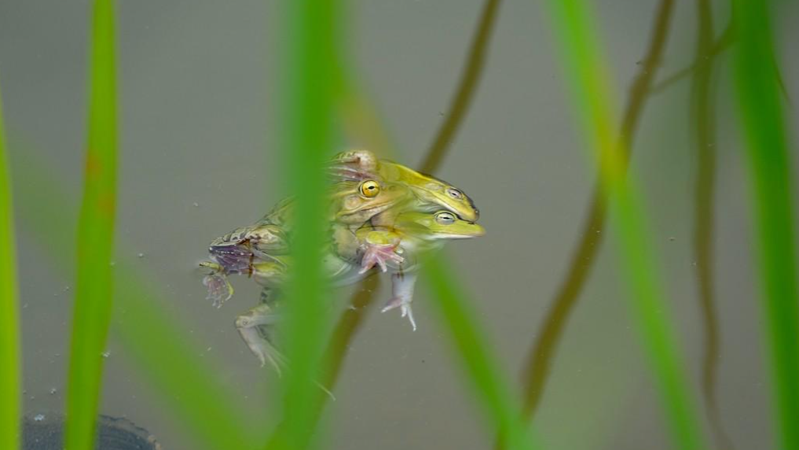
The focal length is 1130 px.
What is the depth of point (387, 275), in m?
0.316
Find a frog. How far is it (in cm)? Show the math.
Position in the image: (350, 272)
Endpoints: (238, 327), (478, 224)
Span in the image = √((478 − 238)² + (327 − 224)²) = 261 px
Actual span ≈ 6.9 cm
Distance from the camera = focal length × actual span ÷ span in the image = 1130 × 6.9 ÷ 261 = 29.9 cm
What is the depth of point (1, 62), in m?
0.341
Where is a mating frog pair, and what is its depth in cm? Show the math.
Position in the image: (357, 239)
Endpoints: (210, 297), (462, 191)
Span in the image = √((462 − 210)² + (297 − 191)²) = 273 px
Actual span ≈ 7.4 cm
Distance from the camera = focal length × actual span ÷ span in the image = 1130 × 7.4 ÷ 273 = 30.6 cm
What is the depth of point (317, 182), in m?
0.145
